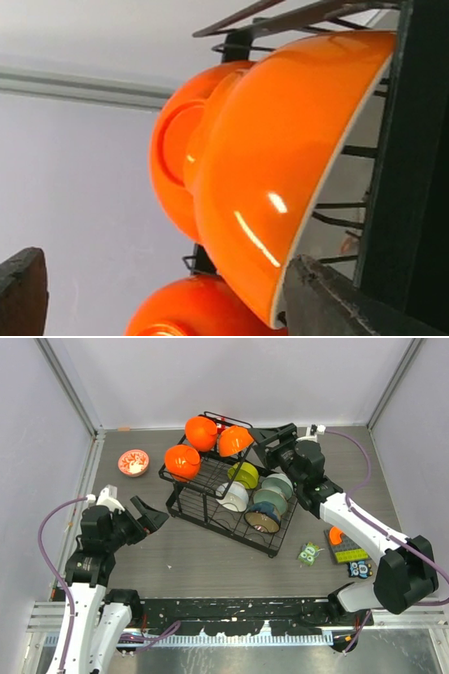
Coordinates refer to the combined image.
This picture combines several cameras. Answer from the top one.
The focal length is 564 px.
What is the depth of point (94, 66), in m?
0.814
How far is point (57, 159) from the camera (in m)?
0.826
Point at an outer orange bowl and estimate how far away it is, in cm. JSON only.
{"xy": [288, 173], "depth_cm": 16.7}
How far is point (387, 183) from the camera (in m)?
0.167
